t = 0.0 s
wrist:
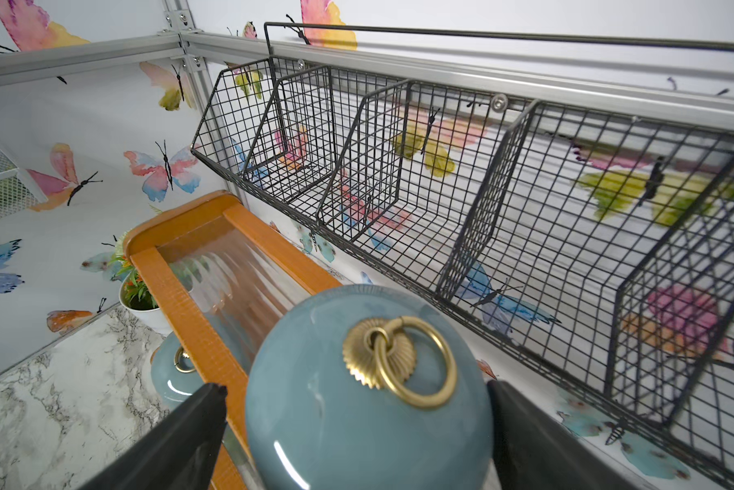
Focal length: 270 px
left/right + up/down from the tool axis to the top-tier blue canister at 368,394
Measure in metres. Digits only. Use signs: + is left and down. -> -0.005, -0.022
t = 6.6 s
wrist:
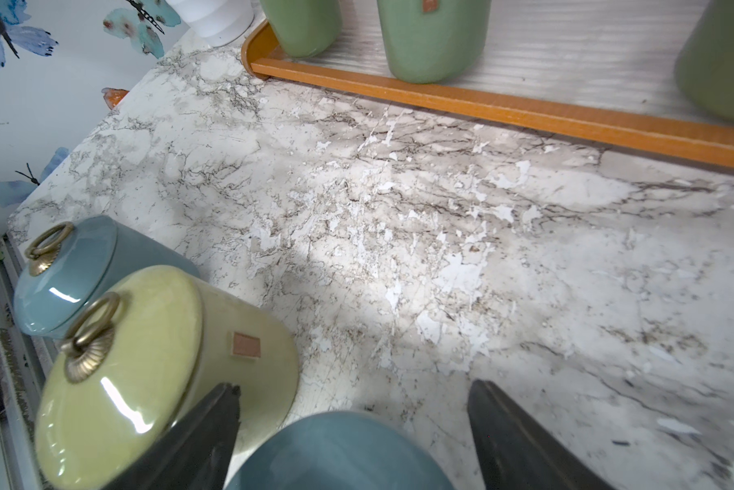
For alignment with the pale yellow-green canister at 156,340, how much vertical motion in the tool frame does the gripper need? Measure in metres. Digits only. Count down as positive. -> -0.012
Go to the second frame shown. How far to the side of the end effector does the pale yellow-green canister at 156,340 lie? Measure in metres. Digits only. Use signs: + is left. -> 0.072
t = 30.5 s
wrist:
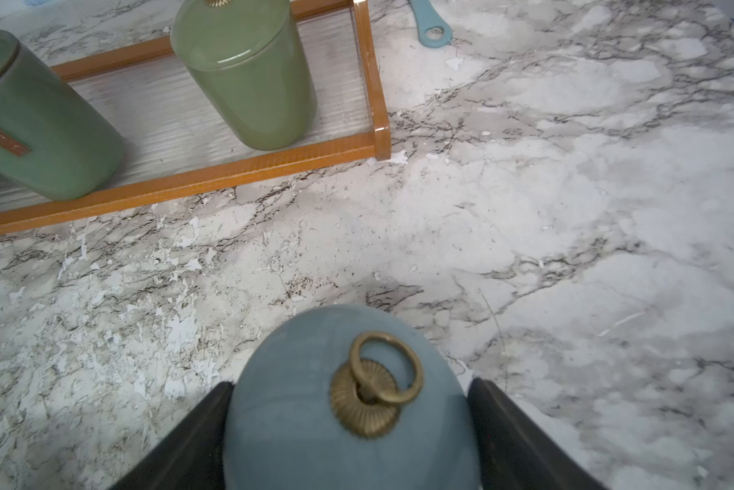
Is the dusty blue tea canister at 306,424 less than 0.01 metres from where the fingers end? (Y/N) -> N
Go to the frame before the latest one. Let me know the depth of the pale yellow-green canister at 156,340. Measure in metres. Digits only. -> 0.102
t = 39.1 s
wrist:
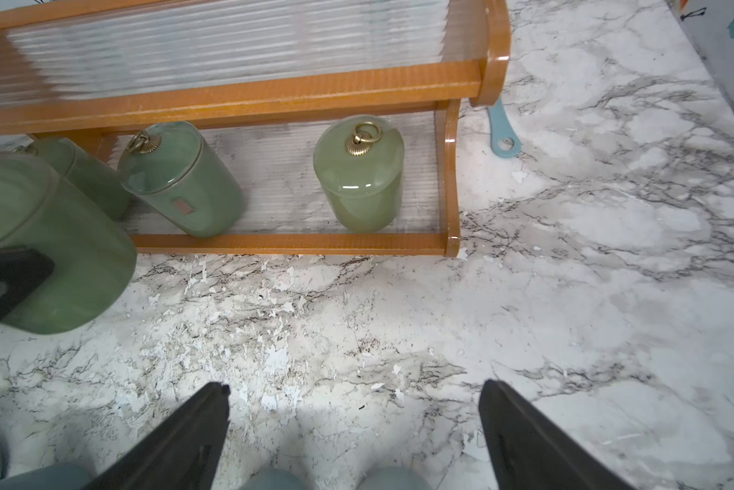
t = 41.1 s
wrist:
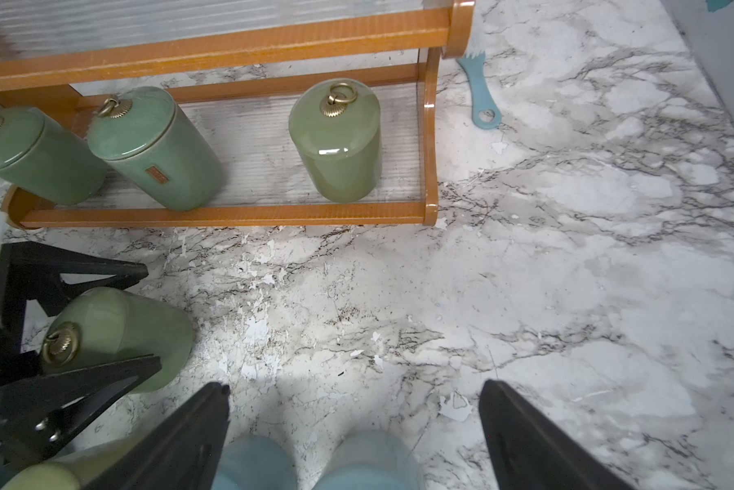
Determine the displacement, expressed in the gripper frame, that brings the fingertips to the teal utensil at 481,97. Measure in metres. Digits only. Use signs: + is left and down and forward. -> -0.153, -0.086, 0.294
